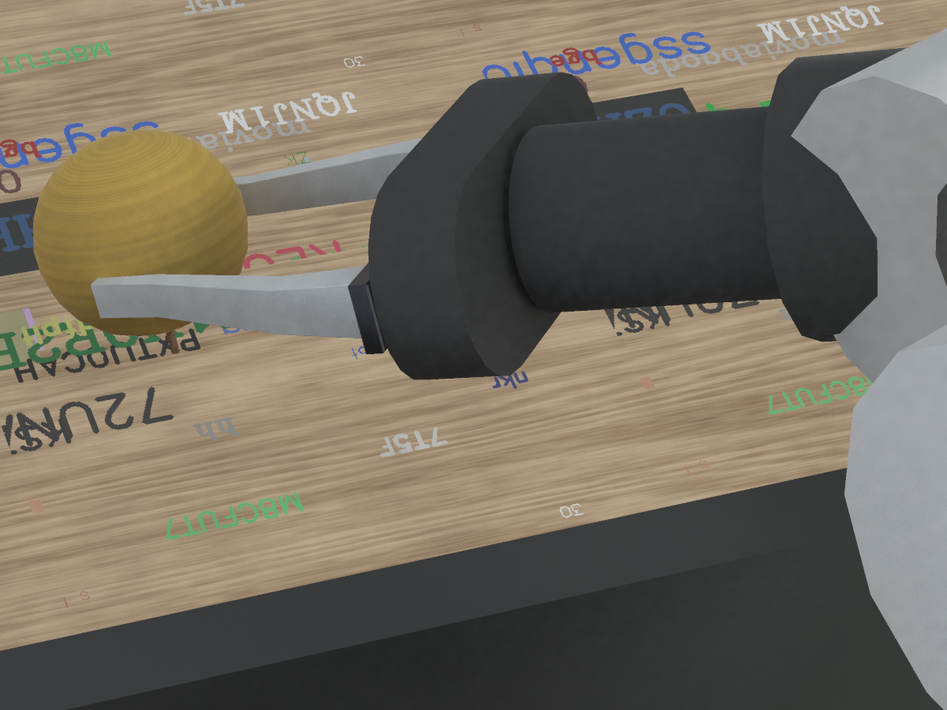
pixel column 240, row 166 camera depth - 2.09 metres
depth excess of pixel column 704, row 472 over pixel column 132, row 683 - 1.21 metres
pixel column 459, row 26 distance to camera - 2.21 metres
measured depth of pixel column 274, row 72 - 2.15 metres
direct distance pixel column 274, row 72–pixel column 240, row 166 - 0.09 metres
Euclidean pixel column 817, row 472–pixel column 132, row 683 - 1.25 metres
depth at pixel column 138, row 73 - 2.13 metres
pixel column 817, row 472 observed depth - 1.99 metres
